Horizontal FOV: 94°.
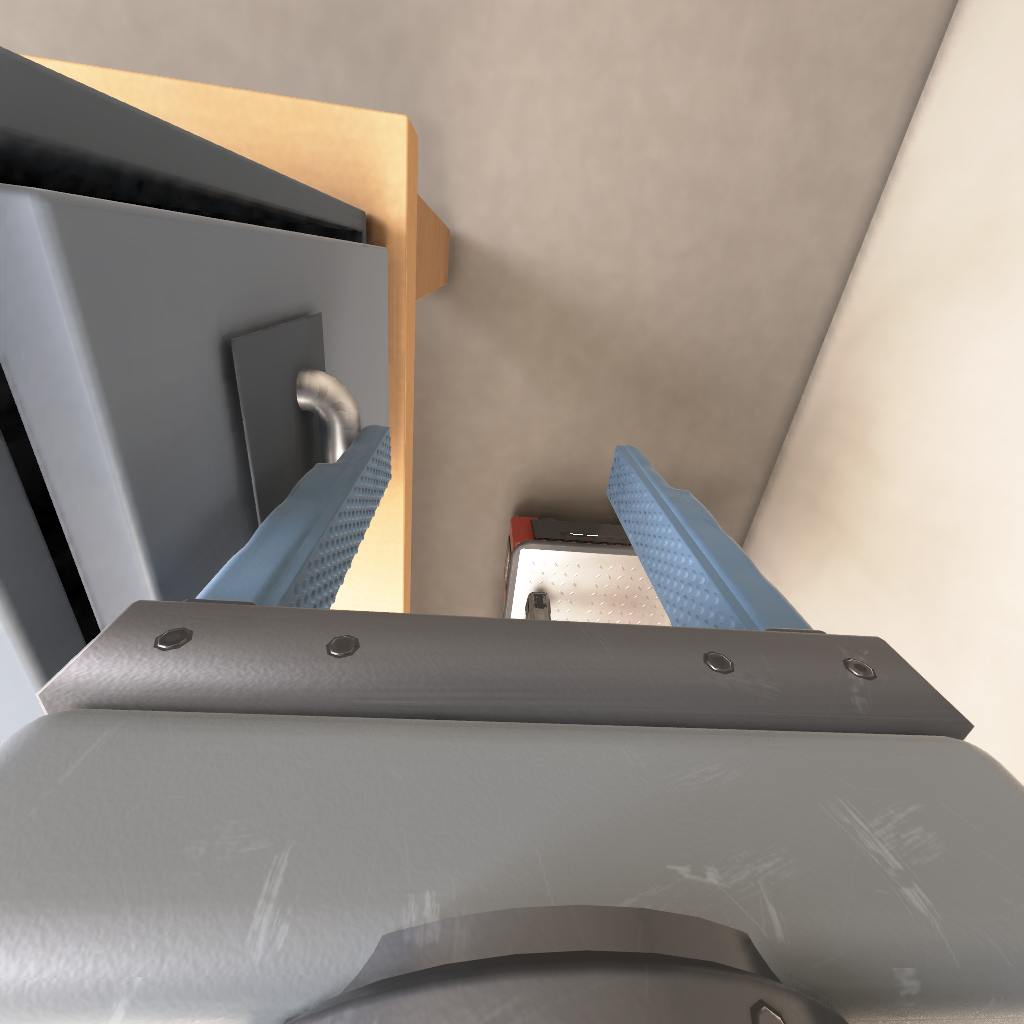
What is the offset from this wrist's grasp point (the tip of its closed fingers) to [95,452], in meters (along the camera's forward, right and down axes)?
(-0.115, -0.077, 0.011)

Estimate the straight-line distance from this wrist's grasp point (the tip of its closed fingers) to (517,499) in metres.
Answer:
1.06

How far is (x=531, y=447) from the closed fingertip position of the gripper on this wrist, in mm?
1009

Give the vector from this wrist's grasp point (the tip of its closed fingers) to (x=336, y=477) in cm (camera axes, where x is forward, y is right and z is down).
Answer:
(-6.1, -5.0, 1.1)

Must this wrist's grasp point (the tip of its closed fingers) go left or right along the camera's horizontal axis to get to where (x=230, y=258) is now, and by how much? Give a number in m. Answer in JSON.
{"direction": "left", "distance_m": 0.073}

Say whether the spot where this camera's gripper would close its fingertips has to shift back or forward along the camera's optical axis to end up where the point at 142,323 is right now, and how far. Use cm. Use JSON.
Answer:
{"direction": "back", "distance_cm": 11.0}

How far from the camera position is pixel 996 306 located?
2.477ft

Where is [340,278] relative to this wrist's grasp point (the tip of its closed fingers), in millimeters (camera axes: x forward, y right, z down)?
(26, -81, -93)

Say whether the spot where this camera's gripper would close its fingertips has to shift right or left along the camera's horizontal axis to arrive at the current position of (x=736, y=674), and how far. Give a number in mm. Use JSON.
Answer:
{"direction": "right", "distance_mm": 39}

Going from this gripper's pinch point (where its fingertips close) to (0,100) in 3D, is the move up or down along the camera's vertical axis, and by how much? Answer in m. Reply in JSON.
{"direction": "up", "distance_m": 0.050}

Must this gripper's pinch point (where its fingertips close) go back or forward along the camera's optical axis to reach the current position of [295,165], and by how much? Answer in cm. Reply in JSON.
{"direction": "forward", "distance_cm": 12.6}

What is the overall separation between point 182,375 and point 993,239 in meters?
1.16

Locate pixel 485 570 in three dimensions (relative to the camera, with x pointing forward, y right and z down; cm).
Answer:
(137.2, -7.7, 17.0)

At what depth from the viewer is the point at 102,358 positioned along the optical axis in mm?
87

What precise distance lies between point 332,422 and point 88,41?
3.929 feet

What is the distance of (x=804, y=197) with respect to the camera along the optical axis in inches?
38.74

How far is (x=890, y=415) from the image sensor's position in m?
0.93

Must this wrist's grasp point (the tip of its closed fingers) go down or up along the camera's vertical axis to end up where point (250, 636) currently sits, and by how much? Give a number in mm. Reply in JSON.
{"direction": "down", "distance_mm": 41}

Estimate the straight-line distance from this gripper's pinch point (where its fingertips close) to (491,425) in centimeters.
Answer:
98.4

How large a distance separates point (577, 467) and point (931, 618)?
75.9 centimetres
